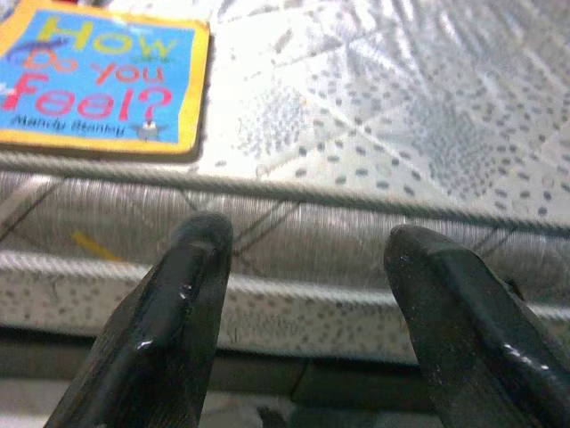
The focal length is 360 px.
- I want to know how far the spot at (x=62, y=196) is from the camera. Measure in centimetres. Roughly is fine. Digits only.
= 23
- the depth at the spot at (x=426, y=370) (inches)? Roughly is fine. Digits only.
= 3
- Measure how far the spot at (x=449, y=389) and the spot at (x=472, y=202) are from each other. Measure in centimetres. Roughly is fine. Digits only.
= 21
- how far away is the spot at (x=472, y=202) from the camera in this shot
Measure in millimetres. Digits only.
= 248
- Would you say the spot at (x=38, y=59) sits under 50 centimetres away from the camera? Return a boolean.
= True
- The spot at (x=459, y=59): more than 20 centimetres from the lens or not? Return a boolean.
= True
